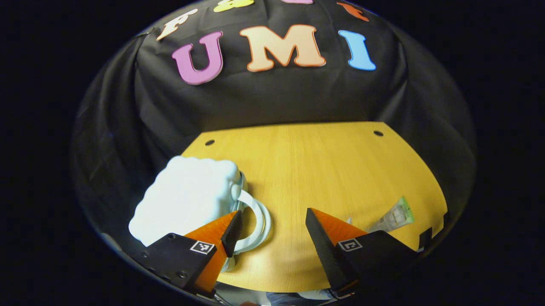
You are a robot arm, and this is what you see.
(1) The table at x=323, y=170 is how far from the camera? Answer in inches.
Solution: 16.3 in
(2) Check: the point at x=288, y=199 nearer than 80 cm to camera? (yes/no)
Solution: yes
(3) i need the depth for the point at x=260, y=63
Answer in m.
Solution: 0.463 m
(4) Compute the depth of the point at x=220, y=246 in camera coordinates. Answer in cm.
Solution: 7.4 cm
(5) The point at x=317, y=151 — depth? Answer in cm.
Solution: 49.3 cm
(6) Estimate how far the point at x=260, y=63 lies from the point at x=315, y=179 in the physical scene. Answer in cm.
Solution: 57.2 cm
